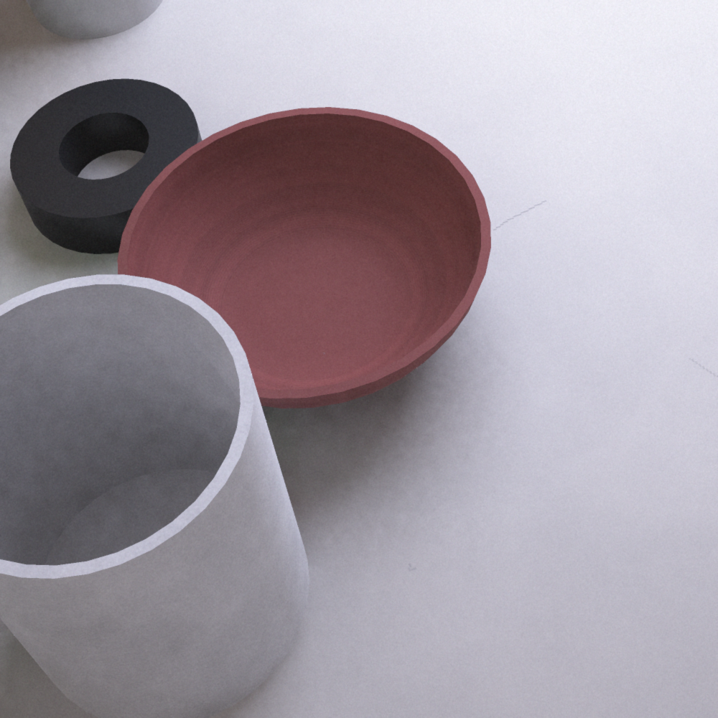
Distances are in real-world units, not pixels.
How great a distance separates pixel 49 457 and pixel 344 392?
84 mm

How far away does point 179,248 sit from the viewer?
1.363 ft

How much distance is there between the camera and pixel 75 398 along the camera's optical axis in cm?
34.3

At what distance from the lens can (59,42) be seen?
50.6 centimetres

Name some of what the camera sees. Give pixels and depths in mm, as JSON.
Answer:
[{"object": "bowl", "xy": [319, 246], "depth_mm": 427}]

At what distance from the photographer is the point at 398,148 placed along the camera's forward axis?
0.417 m

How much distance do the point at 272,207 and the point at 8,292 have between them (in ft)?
0.312

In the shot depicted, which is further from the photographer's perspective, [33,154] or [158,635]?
[33,154]

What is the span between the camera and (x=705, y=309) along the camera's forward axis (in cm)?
40.1

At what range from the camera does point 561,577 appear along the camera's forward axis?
354mm

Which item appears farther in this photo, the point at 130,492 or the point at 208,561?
the point at 130,492

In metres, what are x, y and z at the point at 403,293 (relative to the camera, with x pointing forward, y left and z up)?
(0.412, -0.014, 0.021)

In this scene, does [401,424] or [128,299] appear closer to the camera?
[128,299]

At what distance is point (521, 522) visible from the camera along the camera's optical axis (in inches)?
14.38

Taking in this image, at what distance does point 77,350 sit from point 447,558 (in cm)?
11.9

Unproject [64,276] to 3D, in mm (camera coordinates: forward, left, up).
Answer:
(436, 101, 28)

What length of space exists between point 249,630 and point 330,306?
0.126 meters

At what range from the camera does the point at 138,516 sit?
37.5 cm
